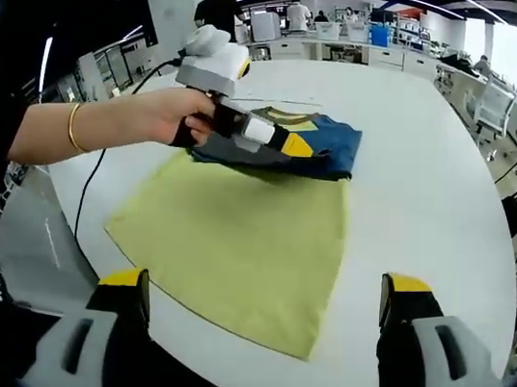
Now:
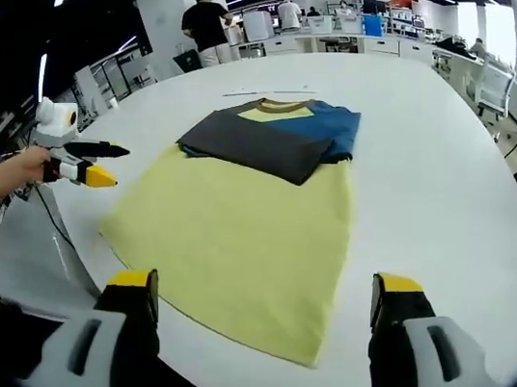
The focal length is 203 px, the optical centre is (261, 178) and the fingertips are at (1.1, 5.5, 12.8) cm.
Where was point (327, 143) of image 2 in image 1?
[328, 160]
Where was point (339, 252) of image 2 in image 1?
[334, 261]
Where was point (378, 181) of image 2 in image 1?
[374, 199]
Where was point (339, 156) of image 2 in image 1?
[339, 174]
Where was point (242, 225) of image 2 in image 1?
[246, 232]
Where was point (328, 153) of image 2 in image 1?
[329, 170]
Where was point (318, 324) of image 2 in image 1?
[313, 324]
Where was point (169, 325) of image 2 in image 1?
[170, 318]
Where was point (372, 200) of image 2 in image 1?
[367, 217]
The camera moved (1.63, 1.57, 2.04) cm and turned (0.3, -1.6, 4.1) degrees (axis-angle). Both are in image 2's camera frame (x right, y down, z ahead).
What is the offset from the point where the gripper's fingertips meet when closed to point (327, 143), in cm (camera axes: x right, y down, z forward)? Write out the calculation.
Match in image 1: (328, 160)
Lens distortion: small
With the camera's turn undone = (328, 160) rotated by (-0.3, 1.6, -4.1) degrees = (333, 156)
Parallax in y = 156 - 143 = 13 px
Pixels from centre = 156 - 178 = -22 px
Depth = (focal length · move down - pixels from centre · move ahead) / parallax = (203 · 1.57 - (-22) · 2.04) / 13 = (318.71 - (-44.88)) / 13 = 363.59 / 13 = 28.0 cm
Right of the camera ≈ 9.5 cm
Down from the camera ≈ -5.1 cm
From the fingertips = (right, down, depth) - fingertips = (9.5, -5.1, 28.0) - (1.1, 5.5, 12.8) = (8.4, -10.6, 15.2) cm
Between the fingers? no
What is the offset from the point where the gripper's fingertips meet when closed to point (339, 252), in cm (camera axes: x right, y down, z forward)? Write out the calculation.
Match in image 1: (334, 261)
Lens distortion: too large to triangulate
Depth by eye ≈ 17.4 cm
Right of the camera ≈ 7.3 cm
Down from the camera ≈ 7.0 cm
From the fingertips = (right, down, depth) - fingertips = (7.3, 7.0, 17.4) - (1.1, 5.5, 12.8) = (6.2, 1.5, 4.6) cm
Between the fingers? no
